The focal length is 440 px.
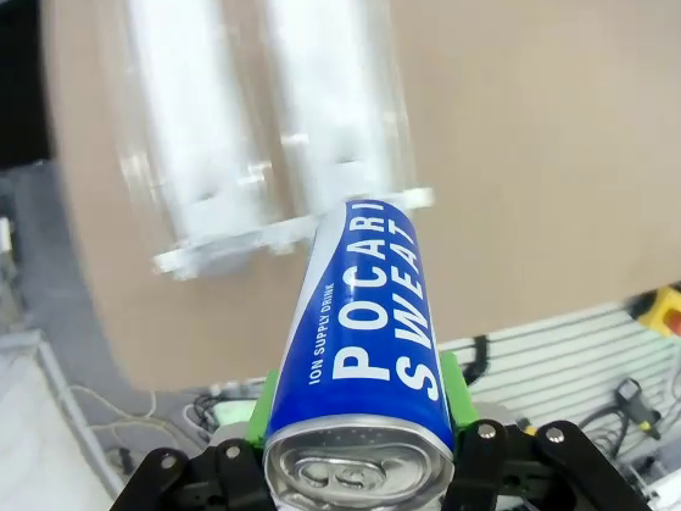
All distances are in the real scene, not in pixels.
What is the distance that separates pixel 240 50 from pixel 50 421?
5.493 feet

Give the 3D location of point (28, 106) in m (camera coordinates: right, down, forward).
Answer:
(-0.684, -0.322, 0.759)

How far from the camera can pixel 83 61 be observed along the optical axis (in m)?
0.317

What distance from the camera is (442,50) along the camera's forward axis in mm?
349

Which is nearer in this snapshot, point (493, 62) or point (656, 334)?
point (493, 62)

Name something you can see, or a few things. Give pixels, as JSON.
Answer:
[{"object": "blue Pocari Sweat can", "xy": [368, 337]}]

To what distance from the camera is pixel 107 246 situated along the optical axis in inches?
14.87

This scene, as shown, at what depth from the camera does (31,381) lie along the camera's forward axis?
1.316m

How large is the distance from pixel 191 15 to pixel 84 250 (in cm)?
23.7

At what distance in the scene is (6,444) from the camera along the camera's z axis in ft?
3.580

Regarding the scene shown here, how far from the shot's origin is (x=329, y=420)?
0.126 metres

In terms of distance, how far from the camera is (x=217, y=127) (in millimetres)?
347

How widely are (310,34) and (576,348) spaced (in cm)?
61.9

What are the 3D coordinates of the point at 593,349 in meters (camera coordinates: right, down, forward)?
(0.428, 0.160, 0.652)

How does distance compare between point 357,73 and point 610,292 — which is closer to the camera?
point 357,73

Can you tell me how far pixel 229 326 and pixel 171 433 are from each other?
142.4 cm

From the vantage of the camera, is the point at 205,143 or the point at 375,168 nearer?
the point at 205,143

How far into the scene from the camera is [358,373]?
0.138 metres
